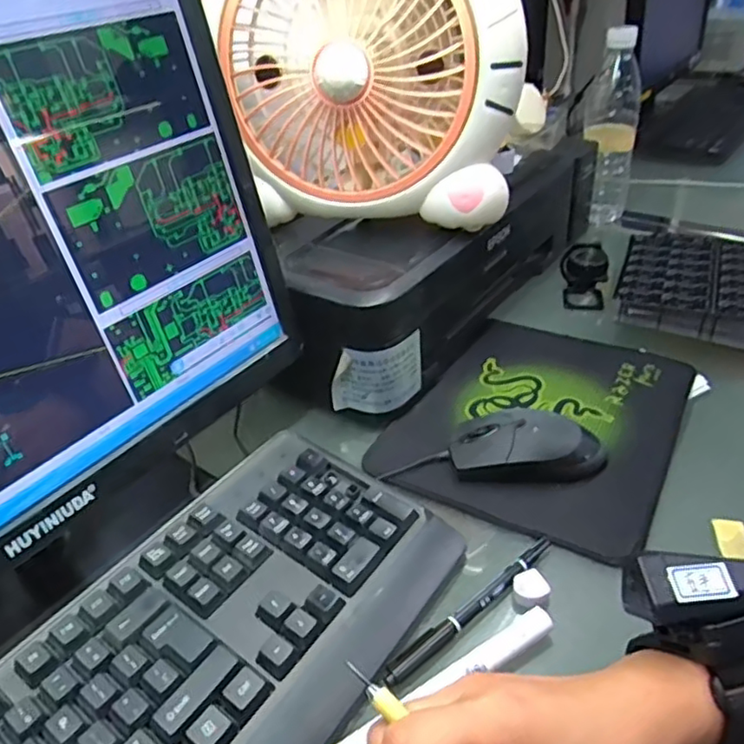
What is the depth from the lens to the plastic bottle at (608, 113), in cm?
81.2
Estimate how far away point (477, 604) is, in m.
0.379
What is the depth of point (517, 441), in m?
0.450
